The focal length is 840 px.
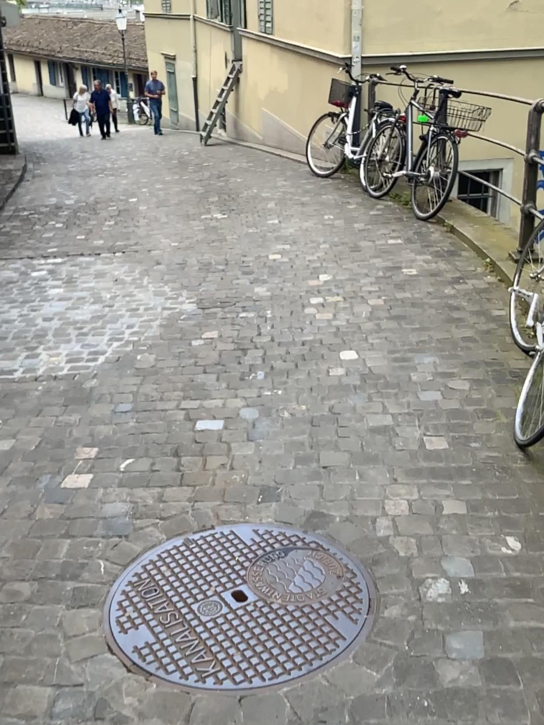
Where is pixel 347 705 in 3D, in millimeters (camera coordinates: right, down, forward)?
(164, 749, 1897)

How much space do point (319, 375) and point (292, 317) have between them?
2.74 ft

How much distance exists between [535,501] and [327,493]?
646mm

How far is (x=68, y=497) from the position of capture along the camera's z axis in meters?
2.81

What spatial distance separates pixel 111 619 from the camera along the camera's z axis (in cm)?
221

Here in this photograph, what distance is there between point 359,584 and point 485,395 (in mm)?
1350

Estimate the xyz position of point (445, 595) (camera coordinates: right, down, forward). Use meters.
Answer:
(0.45, 0.60, 2.24)

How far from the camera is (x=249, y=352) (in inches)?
159

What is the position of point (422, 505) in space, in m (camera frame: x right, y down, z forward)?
(0.47, 0.44, 2.66)

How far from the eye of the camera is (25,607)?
227 cm

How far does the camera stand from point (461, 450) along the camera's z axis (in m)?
2.98

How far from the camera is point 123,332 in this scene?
14.5 feet

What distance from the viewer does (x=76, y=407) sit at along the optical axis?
3532mm

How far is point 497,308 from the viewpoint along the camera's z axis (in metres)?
4.39

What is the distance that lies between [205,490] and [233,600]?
60cm

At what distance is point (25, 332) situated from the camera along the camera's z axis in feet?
14.8

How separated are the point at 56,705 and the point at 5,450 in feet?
4.64
